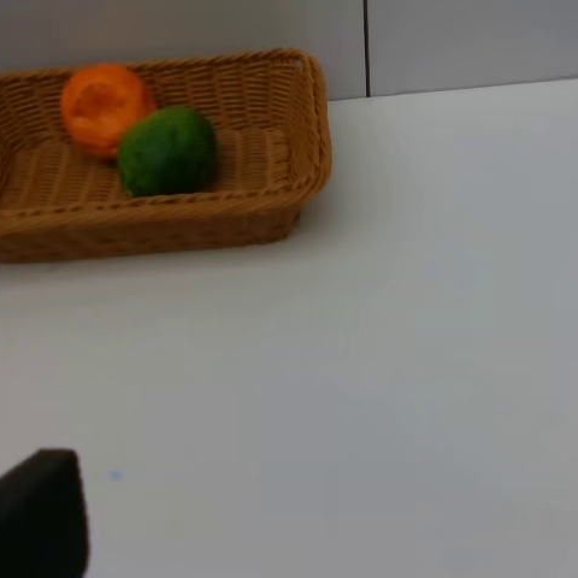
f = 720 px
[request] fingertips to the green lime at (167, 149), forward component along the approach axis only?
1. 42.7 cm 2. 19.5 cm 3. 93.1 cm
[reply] 1
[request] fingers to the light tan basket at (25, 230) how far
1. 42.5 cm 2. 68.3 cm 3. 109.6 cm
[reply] 1
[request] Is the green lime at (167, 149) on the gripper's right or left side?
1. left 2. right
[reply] 1
